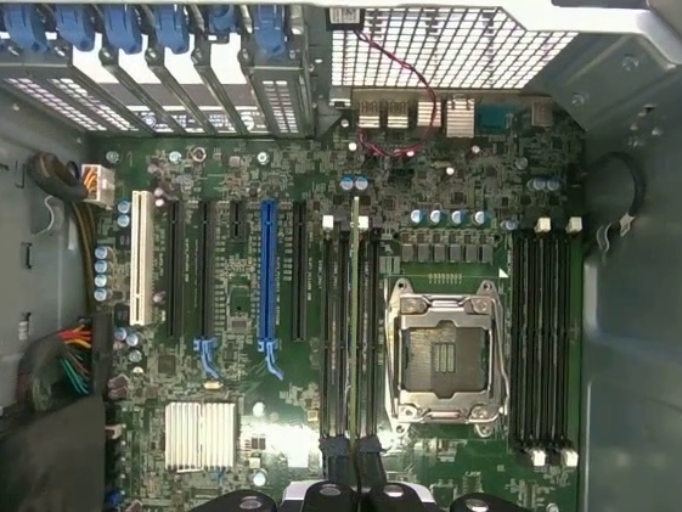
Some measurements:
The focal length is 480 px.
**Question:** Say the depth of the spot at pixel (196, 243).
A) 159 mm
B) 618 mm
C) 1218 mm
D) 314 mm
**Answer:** D

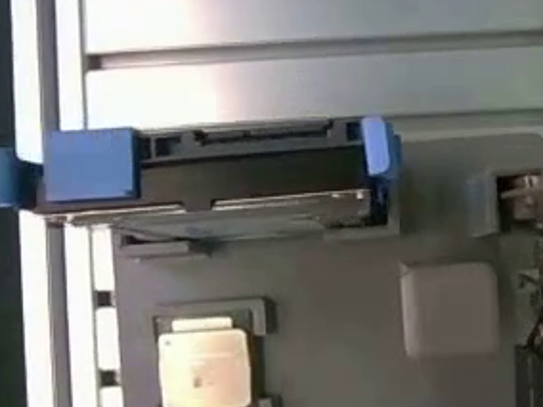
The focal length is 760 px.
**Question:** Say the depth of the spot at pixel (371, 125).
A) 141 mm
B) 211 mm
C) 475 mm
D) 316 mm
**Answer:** B

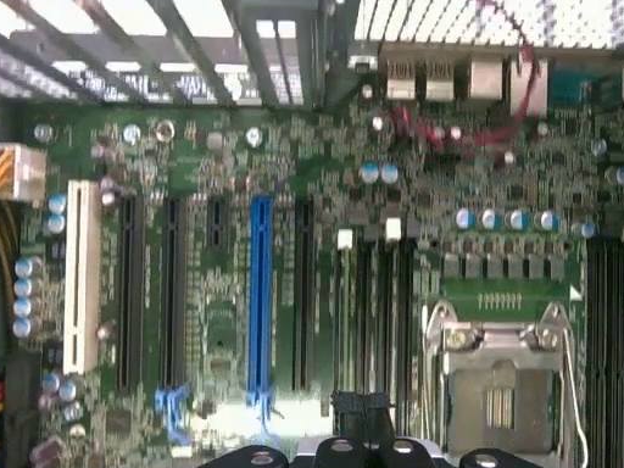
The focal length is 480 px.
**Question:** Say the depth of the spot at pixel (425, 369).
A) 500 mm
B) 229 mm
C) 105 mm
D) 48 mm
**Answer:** B

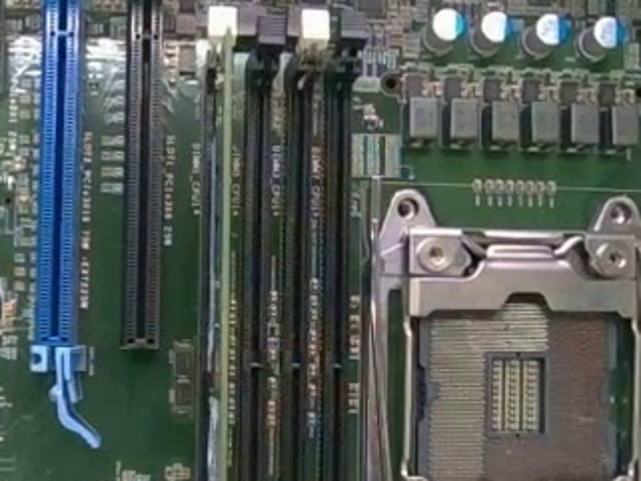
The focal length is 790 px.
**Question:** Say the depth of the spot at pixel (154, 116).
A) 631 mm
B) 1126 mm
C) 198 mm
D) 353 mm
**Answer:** C

